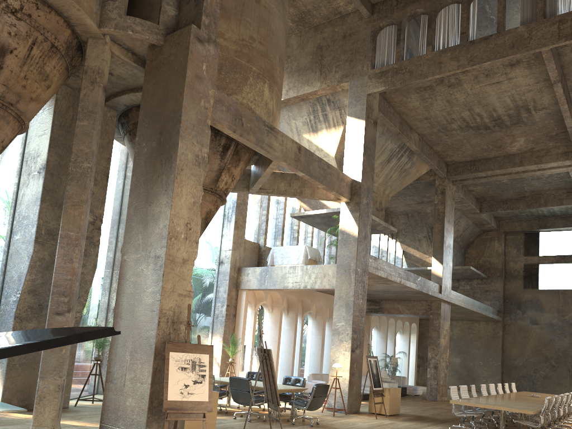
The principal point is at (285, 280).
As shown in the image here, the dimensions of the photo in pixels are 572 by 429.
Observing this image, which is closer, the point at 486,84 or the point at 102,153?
the point at 102,153

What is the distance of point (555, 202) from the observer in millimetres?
22137

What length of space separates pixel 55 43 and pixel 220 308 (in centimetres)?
950

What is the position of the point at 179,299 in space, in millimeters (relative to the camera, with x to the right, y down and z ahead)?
(-1604, 275, 7401)

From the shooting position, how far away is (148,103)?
8.05 metres

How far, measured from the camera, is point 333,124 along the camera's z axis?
15.5 meters

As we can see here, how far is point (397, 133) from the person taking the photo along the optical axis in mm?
16138

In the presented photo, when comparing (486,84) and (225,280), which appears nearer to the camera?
(486,84)

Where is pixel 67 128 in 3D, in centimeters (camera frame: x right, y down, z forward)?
(-433, -302, 971)

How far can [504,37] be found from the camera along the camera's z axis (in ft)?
38.5

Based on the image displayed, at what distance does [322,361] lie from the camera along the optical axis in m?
19.7

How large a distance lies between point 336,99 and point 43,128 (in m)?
8.68

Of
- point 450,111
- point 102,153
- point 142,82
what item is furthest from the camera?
point 450,111

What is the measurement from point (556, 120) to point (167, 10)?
42.3 ft

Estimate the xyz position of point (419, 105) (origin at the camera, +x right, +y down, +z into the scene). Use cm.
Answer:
(416, -547, 1533)

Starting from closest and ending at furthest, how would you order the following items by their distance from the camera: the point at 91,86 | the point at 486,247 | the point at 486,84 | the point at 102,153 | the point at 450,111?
the point at 91,86, the point at 102,153, the point at 486,84, the point at 450,111, the point at 486,247

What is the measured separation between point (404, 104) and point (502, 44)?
12.7 ft

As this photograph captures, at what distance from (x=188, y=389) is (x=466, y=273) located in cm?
2202

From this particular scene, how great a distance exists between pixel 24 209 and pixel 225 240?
729 cm

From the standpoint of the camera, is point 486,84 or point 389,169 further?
point 389,169

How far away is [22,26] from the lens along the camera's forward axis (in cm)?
714

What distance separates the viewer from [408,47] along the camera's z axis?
17.1 m

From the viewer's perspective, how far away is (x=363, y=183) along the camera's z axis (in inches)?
533
